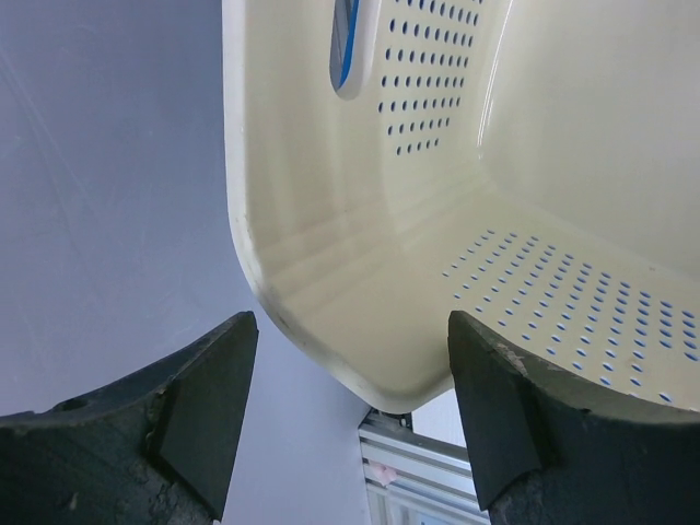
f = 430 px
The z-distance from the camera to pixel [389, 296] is 165 mm.
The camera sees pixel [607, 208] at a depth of 255 mm.
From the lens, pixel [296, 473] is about 362 mm away.
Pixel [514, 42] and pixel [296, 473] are 359 mm apart.
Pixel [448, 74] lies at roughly 221 mm from the camera.
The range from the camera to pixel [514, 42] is 247 mm.
